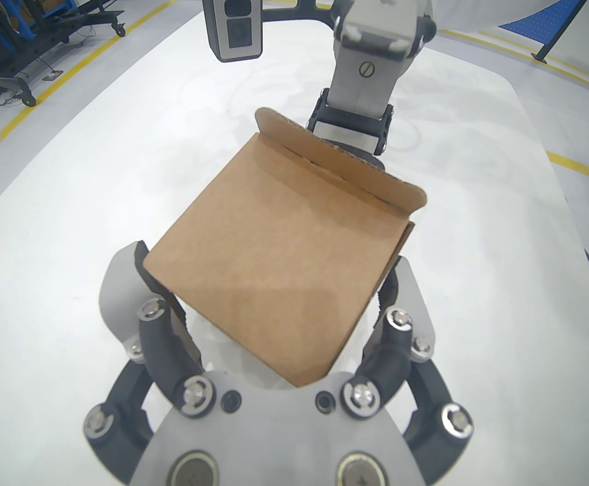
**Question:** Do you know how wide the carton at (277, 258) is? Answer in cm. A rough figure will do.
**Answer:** about 9 cm

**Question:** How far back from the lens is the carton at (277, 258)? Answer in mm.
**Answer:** about 92 mm

